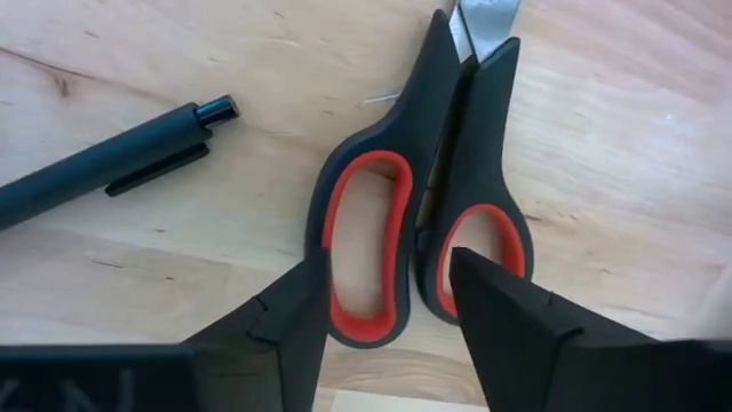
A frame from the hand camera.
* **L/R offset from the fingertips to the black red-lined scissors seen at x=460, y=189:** right 1.7 cm
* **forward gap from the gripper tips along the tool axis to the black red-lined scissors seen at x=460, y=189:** 0.8 cm
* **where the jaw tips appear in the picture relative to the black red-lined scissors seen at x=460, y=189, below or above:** below
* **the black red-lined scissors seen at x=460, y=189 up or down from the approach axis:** up
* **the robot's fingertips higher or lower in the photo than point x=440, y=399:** higher
